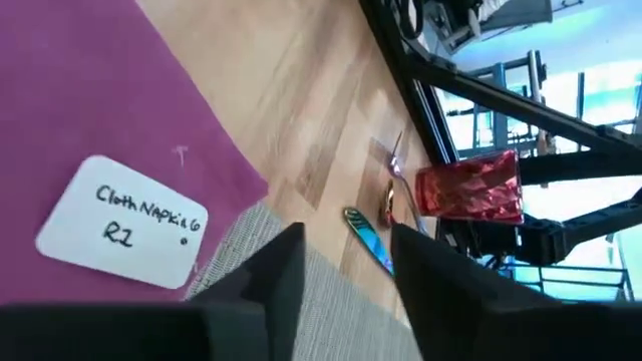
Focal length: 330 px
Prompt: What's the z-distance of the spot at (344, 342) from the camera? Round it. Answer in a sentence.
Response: The distance from the camera to the spot at (344, 342) is 10 in.

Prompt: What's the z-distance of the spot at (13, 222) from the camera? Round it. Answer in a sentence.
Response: The distance from the camera to the spot at (13, 222) is 4 in.

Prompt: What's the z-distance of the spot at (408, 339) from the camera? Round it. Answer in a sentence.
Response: The distance from the camera to the spot at (408, 339) is 14 in.

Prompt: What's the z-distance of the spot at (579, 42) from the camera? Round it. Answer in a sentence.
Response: The distance from the camera to the spot at (579, 42) is 98 in.

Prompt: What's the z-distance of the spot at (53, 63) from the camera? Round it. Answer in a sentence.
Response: The distance from the camera to the spot at (53, 63) is 4 in.

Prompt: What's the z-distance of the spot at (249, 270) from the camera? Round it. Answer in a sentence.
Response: The distance from the camera to the spot at (249, 270) is 3 in.

